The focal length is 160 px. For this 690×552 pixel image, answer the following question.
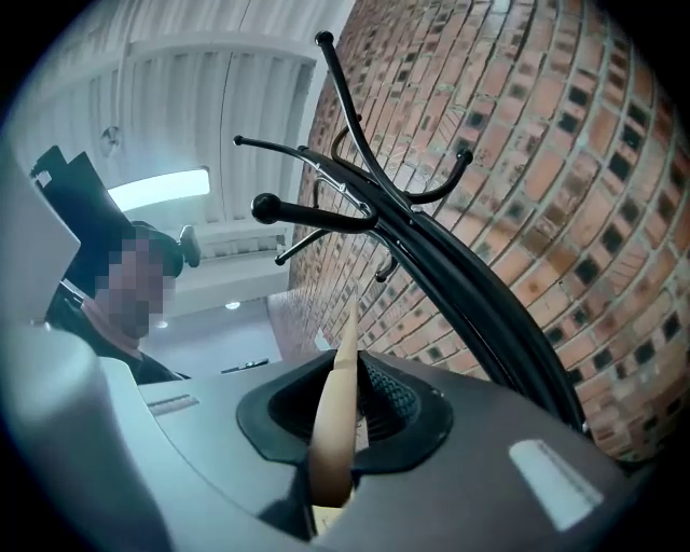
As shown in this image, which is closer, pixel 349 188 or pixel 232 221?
pixel 349 188

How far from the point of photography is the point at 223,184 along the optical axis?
109.9 centimetres

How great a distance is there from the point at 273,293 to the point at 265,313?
261.7 cm

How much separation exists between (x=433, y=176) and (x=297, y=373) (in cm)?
46.2

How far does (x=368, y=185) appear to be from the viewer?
176 mm

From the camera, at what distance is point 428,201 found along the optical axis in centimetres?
15.0

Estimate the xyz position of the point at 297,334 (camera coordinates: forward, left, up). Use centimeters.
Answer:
(205.9, 68.7, -83.2)

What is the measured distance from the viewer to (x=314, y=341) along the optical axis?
142.7cm

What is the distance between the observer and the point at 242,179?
115.9cm

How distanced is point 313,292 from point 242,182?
1161mm

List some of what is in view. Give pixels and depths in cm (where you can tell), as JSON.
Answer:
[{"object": "rack", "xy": [431, 237], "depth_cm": 12.3}, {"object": "hanger", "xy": [339, 399]}]

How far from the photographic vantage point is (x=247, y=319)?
3862 mm

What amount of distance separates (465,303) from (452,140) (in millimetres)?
400

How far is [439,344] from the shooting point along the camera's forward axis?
411 millimetres

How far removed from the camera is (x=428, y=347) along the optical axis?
0.444m

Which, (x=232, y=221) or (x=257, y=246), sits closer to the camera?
(x=232, y=221)

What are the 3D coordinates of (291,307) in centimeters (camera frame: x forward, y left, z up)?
(198.9, 72.0, -44.5)
